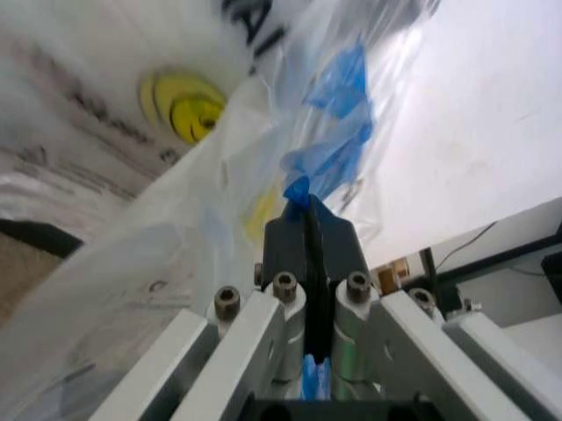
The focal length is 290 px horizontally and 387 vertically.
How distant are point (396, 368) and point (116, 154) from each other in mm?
274

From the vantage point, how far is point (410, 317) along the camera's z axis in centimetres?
7.1

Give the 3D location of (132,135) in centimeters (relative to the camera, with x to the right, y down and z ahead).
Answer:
(-13.3, -5.2, 25.4)

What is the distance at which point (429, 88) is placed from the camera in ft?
1.083

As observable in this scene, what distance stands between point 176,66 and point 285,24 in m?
0.087

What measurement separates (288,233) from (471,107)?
14.00 inches

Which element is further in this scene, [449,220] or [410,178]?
[449,220]

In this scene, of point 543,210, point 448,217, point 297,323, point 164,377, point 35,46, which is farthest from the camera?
point 543,210

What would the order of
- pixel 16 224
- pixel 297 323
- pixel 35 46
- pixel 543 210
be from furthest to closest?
1. pixel 543 210
2. pixel 16 224
3. pixel 35 46
4. pixel 297 323

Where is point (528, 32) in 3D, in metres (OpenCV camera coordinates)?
(0.260, -0.141, 0.298)

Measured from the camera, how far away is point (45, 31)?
7.06 inches

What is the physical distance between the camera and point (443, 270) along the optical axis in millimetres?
1338

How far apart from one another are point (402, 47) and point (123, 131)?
0.254 meters

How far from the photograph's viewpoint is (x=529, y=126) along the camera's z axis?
0.395 meters

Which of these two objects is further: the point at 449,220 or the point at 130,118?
the point at 449,220

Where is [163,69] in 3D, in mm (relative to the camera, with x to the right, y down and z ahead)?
(-89, -82, 217)

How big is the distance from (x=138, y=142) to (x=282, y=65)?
143mm

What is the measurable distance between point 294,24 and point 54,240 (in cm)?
44.5

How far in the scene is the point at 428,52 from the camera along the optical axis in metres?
0.298

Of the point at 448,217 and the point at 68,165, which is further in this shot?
the point at 448,217

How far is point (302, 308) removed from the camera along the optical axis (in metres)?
0.088

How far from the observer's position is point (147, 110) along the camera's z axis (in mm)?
238

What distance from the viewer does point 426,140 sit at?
389 mm
